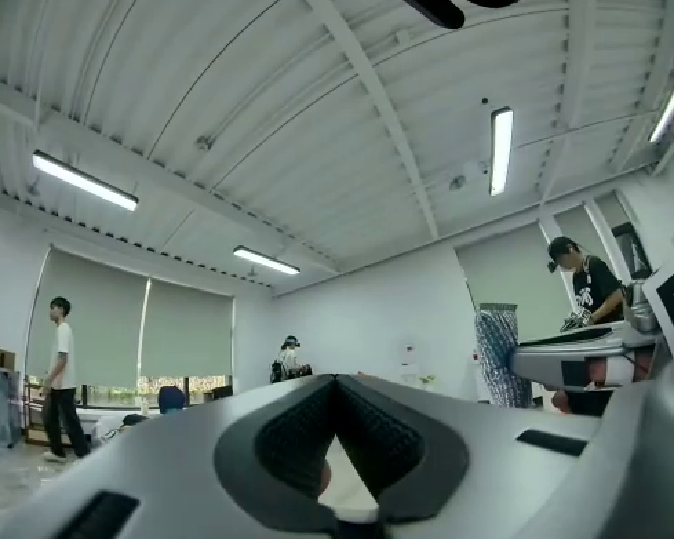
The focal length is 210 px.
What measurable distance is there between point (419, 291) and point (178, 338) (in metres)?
4.087

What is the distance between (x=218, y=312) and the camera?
3.674 m

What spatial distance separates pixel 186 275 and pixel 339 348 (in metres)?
3.039

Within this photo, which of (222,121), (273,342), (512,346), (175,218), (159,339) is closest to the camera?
(512,346)

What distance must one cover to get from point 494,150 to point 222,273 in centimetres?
450.5

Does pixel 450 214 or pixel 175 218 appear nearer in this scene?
pixel 175 218

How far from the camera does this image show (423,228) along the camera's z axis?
3137 millimetres

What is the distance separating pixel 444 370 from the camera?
2.659 metres

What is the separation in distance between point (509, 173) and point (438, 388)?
3119 millimetres

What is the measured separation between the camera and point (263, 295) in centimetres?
459.2

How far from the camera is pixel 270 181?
1950mm

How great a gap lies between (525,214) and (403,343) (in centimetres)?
286.4

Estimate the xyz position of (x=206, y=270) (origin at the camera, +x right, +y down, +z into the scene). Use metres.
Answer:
(-2.462, 0.022, 3.537)

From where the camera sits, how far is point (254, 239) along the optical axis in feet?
9.437

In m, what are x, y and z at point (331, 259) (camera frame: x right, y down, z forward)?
(-0.102, -0.177, 3.773)

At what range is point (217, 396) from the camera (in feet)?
9.916

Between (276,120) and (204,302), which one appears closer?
(276,120)

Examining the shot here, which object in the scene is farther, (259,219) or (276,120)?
(259,219)

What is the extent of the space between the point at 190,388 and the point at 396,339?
357.0cm

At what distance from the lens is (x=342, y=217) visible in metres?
2.665

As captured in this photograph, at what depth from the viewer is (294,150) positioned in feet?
5.492

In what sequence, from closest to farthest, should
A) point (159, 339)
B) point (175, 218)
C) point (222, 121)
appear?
1. point (222, 121)
2. point (175, 218)
3. point (159, 339)

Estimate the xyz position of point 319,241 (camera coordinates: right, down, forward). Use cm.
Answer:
(-27.6, -42.5, 316.4)
